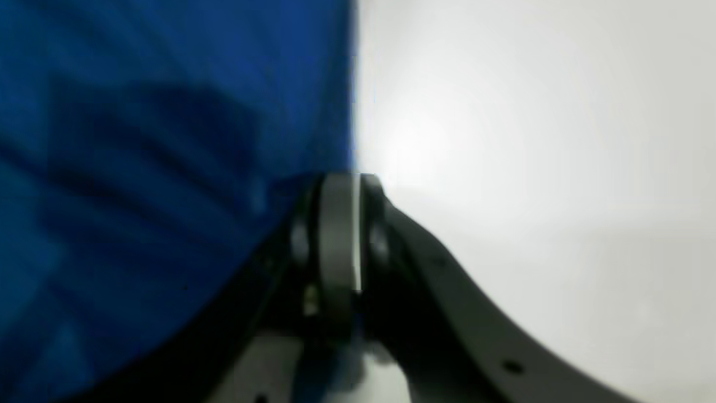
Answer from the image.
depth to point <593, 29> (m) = 0.124
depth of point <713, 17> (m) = 0.127
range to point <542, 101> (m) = 0.127
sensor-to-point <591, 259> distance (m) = 0.141
